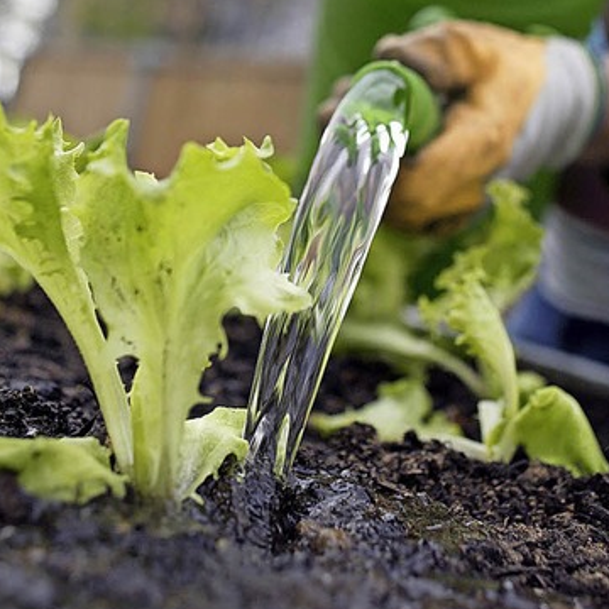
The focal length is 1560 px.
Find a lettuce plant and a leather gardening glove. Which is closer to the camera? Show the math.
Lettuce plant: at (110, 278), depth ~ 53.5 cm
Leather gardening glove: at (491, 115), depth ~ 80.9 cm
Depths: 53.5 < 80.9
Closer: lettuce plant
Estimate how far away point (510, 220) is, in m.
0.77
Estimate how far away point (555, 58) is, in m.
0.83
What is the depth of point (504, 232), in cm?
76.5
